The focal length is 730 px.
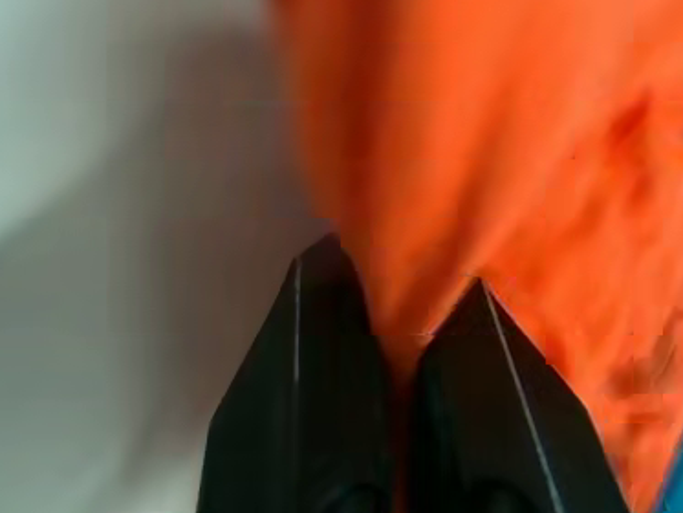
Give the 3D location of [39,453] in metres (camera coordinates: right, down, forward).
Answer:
(-0.038, 0.025, 0.093)

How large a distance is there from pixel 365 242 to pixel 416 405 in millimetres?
15

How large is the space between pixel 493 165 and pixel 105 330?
0.195 feet

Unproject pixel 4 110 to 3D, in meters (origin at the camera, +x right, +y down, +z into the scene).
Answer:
(-0.043, -0.019, 0.090)

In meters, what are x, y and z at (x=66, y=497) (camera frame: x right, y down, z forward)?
(-0.036, 0.031, 0.096)

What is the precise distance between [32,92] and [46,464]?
0.158 feet

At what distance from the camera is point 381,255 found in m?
0.067

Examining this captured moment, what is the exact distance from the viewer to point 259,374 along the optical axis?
64 millimetres

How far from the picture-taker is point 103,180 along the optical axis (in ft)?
0.327

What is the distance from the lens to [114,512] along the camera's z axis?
10.1 cm

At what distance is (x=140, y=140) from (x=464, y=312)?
0.193ft

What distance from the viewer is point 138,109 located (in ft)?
0.341

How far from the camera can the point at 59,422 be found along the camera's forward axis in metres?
0.095

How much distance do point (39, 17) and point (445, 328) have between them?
0.069m

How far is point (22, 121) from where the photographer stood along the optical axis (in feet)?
0.301

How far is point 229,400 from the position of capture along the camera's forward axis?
0.209ft

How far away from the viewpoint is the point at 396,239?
0.218ft
